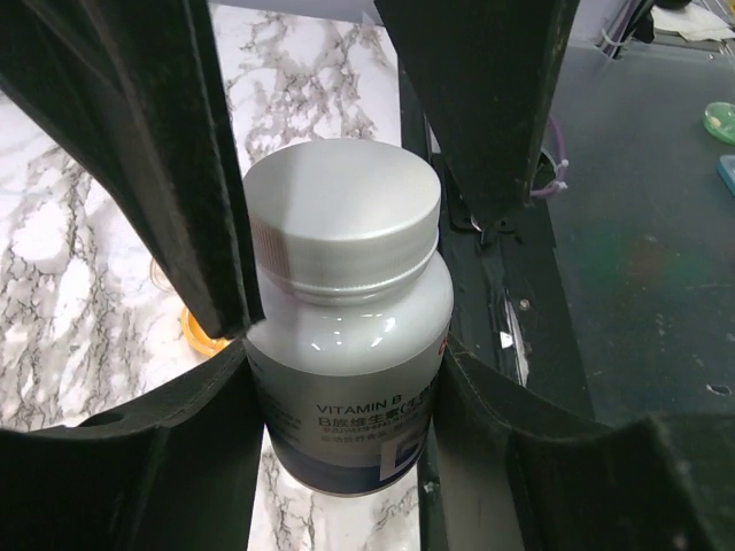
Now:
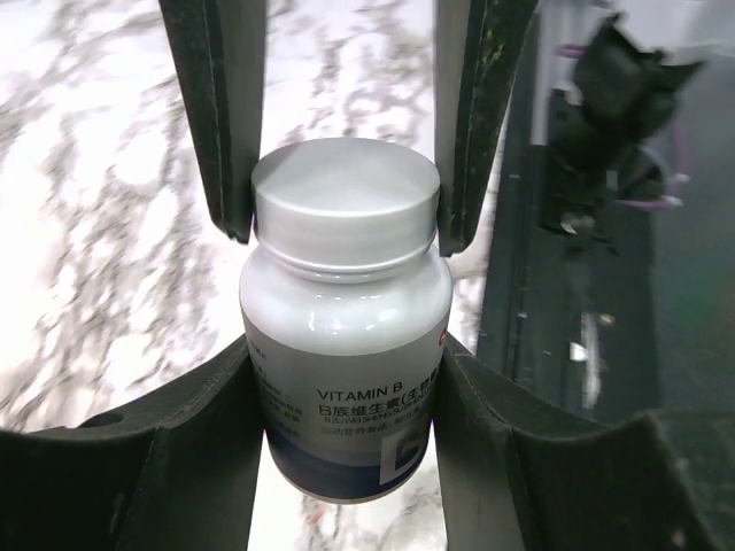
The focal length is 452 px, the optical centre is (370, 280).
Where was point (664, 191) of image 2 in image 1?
[554, 177]
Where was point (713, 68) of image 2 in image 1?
[570, 60]
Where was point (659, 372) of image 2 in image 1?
[577, 342]
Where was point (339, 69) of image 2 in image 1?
[234, 109]
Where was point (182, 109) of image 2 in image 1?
[79, 175]
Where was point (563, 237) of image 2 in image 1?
[473, 235]
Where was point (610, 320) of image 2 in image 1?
[526, 304]
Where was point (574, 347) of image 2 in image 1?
[502, 335]
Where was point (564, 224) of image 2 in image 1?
[472, 223]
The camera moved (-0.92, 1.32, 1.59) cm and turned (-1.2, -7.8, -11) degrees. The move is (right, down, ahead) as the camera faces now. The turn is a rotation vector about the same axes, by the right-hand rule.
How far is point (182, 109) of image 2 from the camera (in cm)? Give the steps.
Match in image 1: (79, 175)
Lens distortion: small
With the camera's turn undone = (79, 175) rotated by (1.2, 7.8, 11) degrees = (182, 128)
Parallax in y = 128 - 109 = 19 px
Pixels from centre = 128 - 280 = -152 px
Depth = (focal length × move down - pixels from centre × move ahead) / parallax = (452 × 1.32 - (-152) × 1.59) / 19 = (596.64 - (-241.68)) / 19 = 838.32 / 19 = 44.1 cm
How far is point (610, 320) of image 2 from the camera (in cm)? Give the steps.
Match in image 1: (526, 304)
Lens distortion: small
With the camera's turn undone = (526, 304) rotated by (1.2, 7.8, 11) degrees = (591, 333)
Parallax in x = 591 - 610 = -19 px
Pixels from centre = 591 - 370 = 221 px
Depth = (focal length × move right - pixels from centre × move ahead) / parallax = (452 × (-0.92) - 221 × 1.59) / (-19) = (-415.84 - 351.39) / (-19) = -767.23 / (-19) = 40.4 cm
